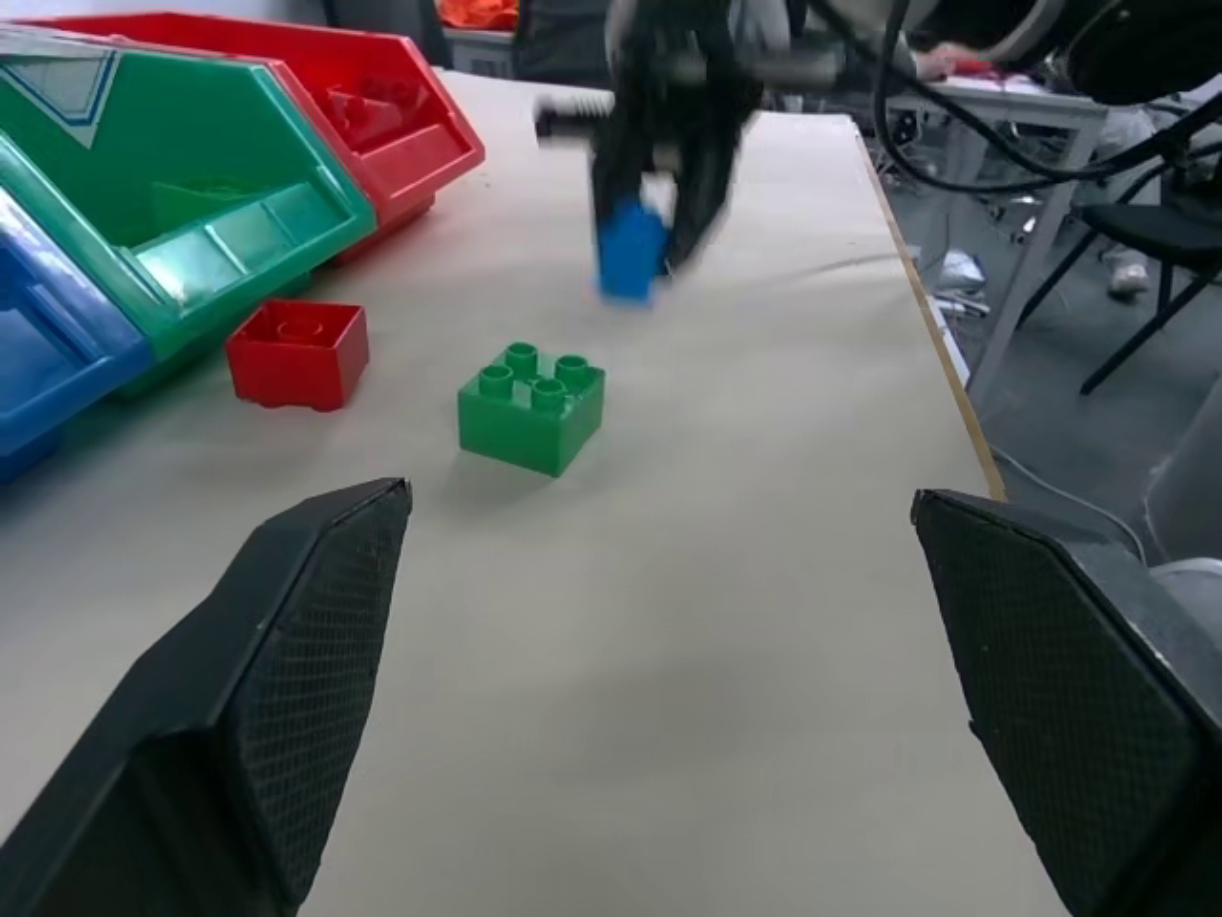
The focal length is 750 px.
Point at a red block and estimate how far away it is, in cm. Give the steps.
Pixel: (298, 352)
Edges: (226, 349), (366, 359)
Size in pixels = sqrt((366 - 226)^2 + (359 - 349)^2) = 140 px
True size: about 4.1 cm
Distance from the camera = focal length * true size / size in pixels = 750 * 4.1 / 140 = 22.0 cm
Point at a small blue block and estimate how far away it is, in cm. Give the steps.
Pixel: (634, 234)
Edges: (616, 299), (640, 202)
Size in pixels = sqrt((640 - 616)^2 + (299 - 202)^2) = 100 px
True size: about 3.6 cm
Distance from the camera = focal length * true size / size in pixels = 750 * 3.6 / 100 = 27.0 cm
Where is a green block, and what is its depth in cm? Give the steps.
Pixel: (531, 405)
Edges: (465, 385), (598, 426)
Size in pixels = sqrt((598 - 465)^2 + (426 - 385)^2) = 139 px
True size: about 4.1 cm
Distance from the camera = focal length * true size / size in pixels = 750 * 4.1 / 139 = 22.1 cm
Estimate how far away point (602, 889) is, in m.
0.118
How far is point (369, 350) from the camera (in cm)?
26.6
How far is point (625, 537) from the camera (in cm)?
19.5
